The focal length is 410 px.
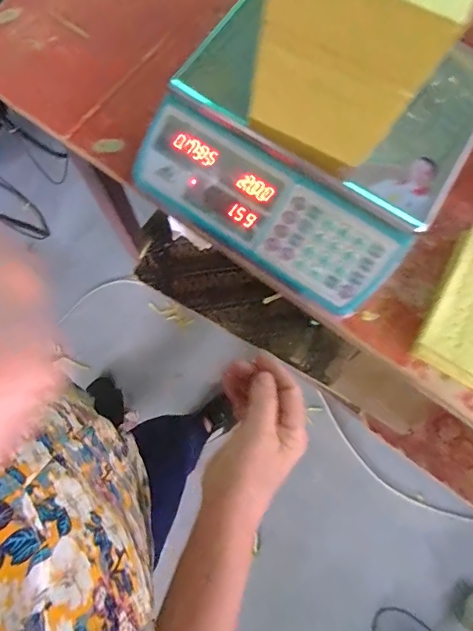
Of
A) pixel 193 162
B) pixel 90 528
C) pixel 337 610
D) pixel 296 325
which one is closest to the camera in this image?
pixel 90 528

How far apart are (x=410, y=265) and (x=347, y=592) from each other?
114.4cm

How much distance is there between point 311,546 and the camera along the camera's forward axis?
4.458ft

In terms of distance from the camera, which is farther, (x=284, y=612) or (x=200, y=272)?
(x=284, y=612)

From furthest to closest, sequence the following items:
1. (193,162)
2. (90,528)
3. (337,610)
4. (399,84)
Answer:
(337,610) → (193,162) → (399,84) → (90,528)

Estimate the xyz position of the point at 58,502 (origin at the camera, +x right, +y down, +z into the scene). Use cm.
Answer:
(-9.6, 9.4, 23.7)

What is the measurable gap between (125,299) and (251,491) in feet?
3.442

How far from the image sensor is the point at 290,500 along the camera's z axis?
4.533ft

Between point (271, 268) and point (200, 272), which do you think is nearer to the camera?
point (271, 268)

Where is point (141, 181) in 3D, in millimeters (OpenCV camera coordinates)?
(-111, -159, 442)

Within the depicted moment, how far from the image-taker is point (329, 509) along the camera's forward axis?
1367 millimetres

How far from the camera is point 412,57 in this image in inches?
9.92

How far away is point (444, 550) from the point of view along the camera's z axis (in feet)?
4.187

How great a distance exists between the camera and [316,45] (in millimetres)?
269

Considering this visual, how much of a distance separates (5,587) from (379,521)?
1.325 meters

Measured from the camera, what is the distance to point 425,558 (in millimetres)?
1283

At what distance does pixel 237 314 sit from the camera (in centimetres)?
101.2

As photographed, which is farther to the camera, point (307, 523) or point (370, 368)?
point (307, 523)

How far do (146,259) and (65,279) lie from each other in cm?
42.3

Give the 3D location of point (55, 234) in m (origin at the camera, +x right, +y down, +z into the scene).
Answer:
(-0.584, -0.276, 1.259)

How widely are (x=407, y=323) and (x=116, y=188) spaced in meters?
1.027

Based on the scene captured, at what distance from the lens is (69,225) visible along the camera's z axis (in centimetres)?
125.8

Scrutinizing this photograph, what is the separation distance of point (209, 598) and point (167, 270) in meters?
0.758
